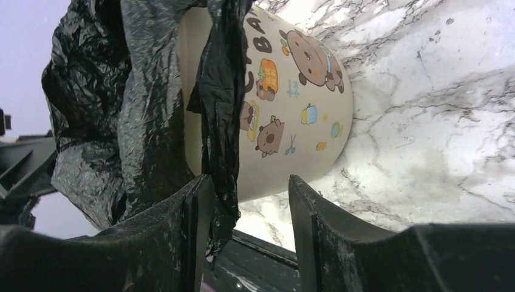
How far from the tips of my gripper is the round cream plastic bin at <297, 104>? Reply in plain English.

Measured at the fingertips, my distance to the round cream plastic bin at <297, 104> is 10.0 centimeters.

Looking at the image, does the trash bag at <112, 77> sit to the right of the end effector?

no

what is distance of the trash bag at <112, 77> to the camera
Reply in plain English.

Along the camera's viewing axis, the trash bag at <112, 77> is 27.3 centimeters out.

